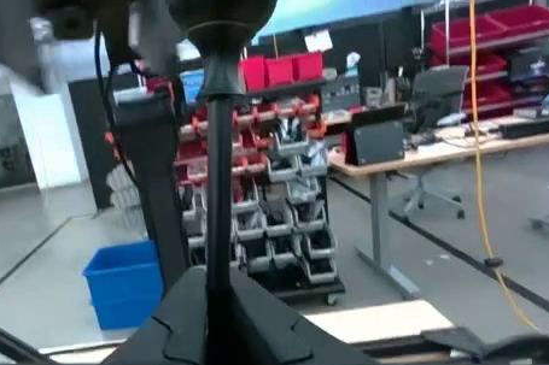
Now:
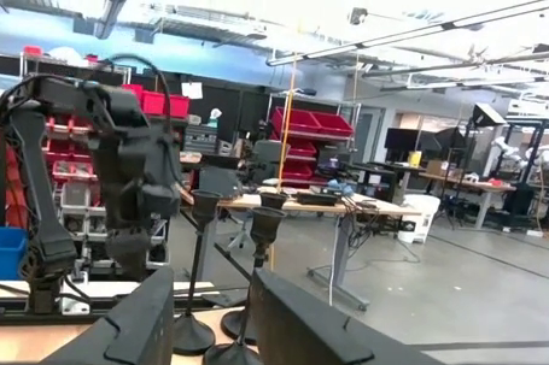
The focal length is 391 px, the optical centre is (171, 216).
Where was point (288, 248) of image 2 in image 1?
[495, 196]
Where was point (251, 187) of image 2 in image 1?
[425, 134]
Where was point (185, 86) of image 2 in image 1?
[309, 40]
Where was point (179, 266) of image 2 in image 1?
[348, 246]
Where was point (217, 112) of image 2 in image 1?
[355, 56]
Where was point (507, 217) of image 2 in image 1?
out of view
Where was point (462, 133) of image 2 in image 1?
out of view
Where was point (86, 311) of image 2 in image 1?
out of view
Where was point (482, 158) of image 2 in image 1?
out of view
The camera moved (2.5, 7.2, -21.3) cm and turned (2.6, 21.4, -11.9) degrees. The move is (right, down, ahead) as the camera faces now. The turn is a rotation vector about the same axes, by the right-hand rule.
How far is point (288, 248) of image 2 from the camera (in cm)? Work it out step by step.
Same point in image 1: (495, 196)
Lens distortion: small
With the camera's turn undone = (495, 196) rotated by (-2.6, -21.4, 11.9) degrees = (297, 257)
Parallax in x = 297 - 288 = 9 px, too small to triangulate
Depth: about 413.2 cm
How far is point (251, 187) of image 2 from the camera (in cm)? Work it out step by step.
Same point in image 1: (425, 134)
Lens distortion: small
With the camera's turn undone = (425, 134) rotated by (-2.6, -21.4, 11.9) degrees = (259, 195)
Parallax in x = 259 - 251 = 8 px, too small to triangulate
Depth: about 292.2 cm
